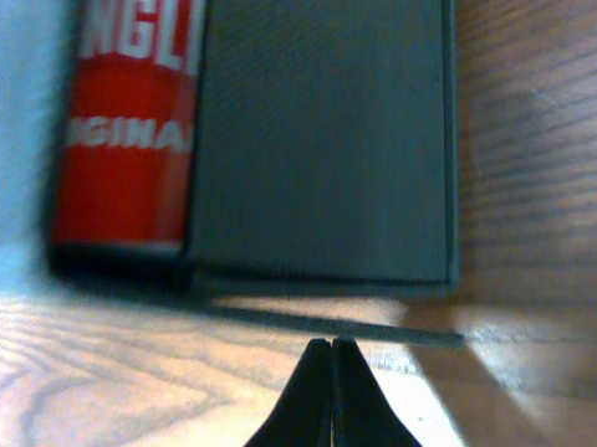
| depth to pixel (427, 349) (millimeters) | 104 |
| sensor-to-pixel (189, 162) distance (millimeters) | 65 |
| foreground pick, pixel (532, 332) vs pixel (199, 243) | pixel (199, 243) |
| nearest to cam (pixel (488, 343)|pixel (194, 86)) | pixel (194, 86) |
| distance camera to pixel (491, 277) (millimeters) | 96 |
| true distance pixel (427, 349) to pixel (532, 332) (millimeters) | 27 |
